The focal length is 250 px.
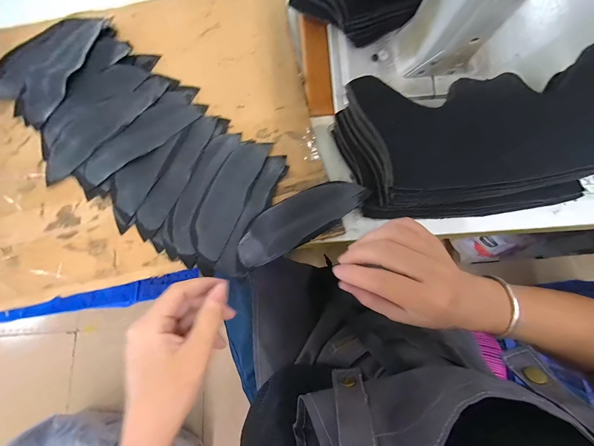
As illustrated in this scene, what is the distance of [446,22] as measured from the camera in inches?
8.67

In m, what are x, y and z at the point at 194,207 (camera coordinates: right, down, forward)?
(-0.110, -0.017, 0.268)

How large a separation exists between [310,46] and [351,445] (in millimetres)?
397

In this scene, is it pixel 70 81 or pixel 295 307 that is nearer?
pixel 70 81

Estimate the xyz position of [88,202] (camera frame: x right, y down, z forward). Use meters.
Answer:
(-0.227, -0.022, 0.274)

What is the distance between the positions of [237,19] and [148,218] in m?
0.269

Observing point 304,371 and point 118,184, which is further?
point 304,371

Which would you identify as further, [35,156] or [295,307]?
[295,307]

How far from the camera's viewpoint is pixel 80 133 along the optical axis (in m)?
0.284

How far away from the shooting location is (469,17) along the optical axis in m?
0.212

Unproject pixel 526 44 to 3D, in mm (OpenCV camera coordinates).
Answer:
(261, -202, 286)

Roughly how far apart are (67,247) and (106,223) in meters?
0.046

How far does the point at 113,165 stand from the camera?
0.909 ft

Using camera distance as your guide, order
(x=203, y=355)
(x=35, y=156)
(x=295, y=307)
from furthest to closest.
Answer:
(x=295, y=307) → (x=35, y=156) → (x=203, y=355)

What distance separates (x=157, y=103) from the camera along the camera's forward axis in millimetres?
291

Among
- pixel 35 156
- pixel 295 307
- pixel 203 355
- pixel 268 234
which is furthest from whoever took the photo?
pixel 295 307

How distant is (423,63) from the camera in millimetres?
260

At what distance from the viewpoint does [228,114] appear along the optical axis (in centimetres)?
29.3

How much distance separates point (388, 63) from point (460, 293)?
10.04 inches

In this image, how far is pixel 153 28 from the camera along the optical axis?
31.6cm

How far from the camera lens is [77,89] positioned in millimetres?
292

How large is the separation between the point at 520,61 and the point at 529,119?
0.323 feet

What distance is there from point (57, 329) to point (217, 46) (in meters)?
1.259
